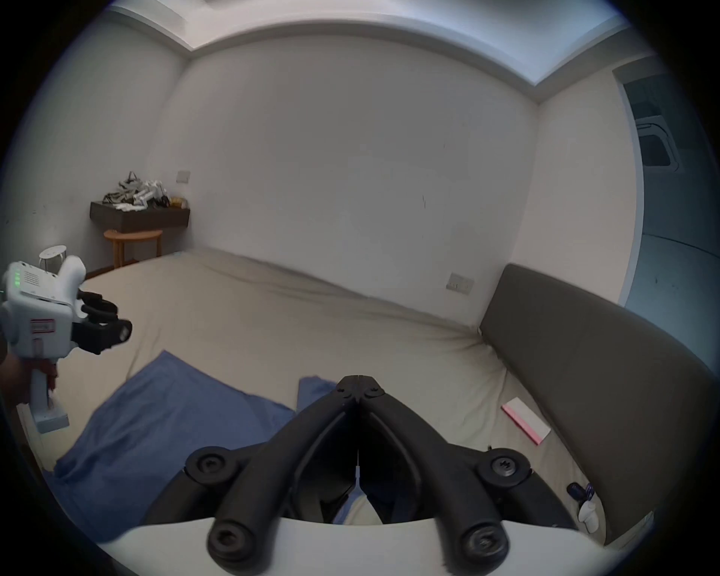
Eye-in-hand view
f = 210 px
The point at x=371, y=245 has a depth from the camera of 1217 mm.
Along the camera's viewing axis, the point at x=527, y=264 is 989 mm out.
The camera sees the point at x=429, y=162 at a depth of 1059 mm.
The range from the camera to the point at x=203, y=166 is 1117 mm.
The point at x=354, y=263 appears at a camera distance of 1253 mm.
